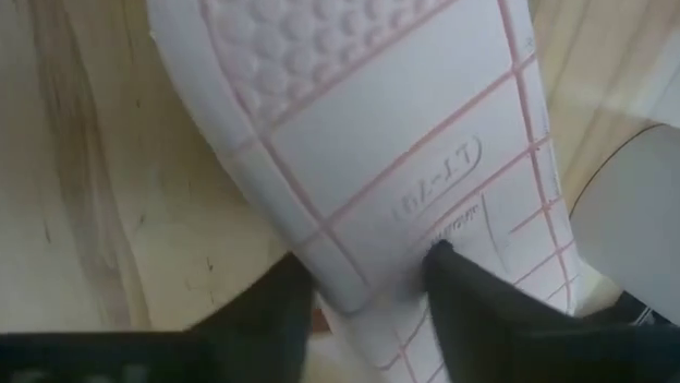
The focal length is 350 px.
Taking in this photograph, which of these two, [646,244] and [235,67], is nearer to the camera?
[235,67]

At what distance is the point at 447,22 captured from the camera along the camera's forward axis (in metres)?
0.073

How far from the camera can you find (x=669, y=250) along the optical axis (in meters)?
0.169

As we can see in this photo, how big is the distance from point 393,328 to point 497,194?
4.8 centimetres

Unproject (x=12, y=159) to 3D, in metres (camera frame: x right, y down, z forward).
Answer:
(-0.078, -0.008, 0.082)

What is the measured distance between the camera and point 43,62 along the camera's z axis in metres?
0.076

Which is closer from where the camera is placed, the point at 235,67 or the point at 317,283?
the point at 235,67

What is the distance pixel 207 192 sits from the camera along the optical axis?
107mm

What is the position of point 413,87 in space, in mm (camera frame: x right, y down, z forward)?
(16, -22, 75)

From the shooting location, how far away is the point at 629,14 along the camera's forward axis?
0.144m

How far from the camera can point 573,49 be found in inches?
5.55

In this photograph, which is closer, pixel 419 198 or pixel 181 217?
pixel 419 198

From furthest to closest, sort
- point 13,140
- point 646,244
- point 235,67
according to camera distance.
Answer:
point 646,244, point 13,140, point 235,67

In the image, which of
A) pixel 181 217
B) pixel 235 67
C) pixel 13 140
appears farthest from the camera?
pixel 181 217

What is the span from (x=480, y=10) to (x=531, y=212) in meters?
0.061

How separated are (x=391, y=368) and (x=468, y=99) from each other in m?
0.080

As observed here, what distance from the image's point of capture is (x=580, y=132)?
0.171 meters

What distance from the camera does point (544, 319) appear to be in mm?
62

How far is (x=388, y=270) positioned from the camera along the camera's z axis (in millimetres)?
92

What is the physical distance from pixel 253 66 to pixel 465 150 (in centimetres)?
5.4

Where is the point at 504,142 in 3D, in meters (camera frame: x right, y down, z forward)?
(0.042, -0.013, 0.092)

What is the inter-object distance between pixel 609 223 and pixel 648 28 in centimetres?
9.6
